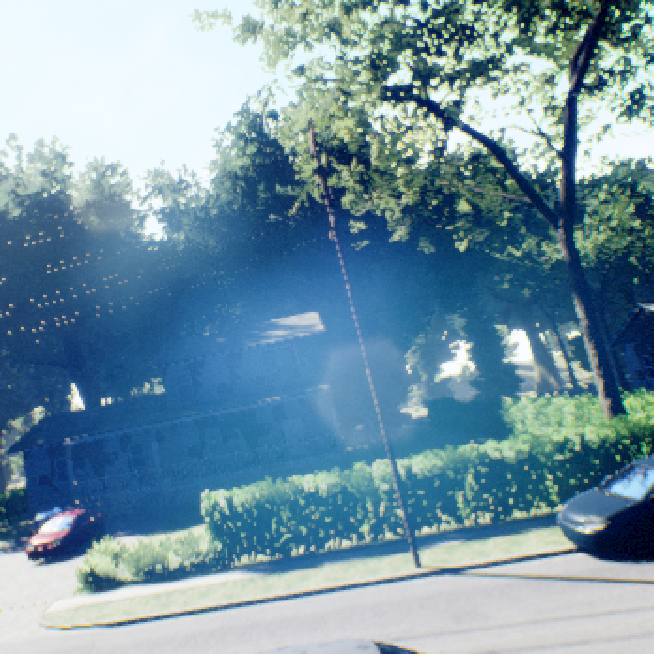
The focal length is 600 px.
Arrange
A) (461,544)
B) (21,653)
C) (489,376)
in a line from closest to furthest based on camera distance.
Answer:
(21,653) → (461,544) → (489,376)

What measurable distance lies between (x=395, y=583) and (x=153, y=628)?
579 centimetres

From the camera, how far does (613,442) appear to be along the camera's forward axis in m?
19.5

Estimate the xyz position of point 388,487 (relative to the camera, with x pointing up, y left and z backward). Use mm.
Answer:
(-4753, -1603, -19155)

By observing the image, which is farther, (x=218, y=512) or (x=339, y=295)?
(x=339, y=295)

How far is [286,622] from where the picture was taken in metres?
13.4

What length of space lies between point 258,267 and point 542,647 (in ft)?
175

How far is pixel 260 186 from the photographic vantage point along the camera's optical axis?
191ft

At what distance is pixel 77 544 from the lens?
26.6 metres

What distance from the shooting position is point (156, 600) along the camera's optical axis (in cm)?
1621

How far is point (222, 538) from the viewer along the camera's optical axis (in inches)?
732

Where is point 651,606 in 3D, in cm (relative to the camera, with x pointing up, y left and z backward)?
(-463, -526, -1175)

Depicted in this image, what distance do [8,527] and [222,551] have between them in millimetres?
32469

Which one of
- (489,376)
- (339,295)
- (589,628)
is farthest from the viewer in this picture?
(489,376)

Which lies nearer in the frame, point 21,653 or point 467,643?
point 467,643

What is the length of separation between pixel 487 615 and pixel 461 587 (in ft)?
6.18

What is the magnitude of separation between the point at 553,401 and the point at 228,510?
21358 millimetres

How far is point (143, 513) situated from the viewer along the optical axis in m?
36.3

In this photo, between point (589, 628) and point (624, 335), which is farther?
point (624, 335)

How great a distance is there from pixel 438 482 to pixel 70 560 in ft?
52.3

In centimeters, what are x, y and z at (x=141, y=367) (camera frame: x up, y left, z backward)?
(-418, 1954, -6059)

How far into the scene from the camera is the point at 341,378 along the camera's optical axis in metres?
55.6

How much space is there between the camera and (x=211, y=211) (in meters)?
67.8
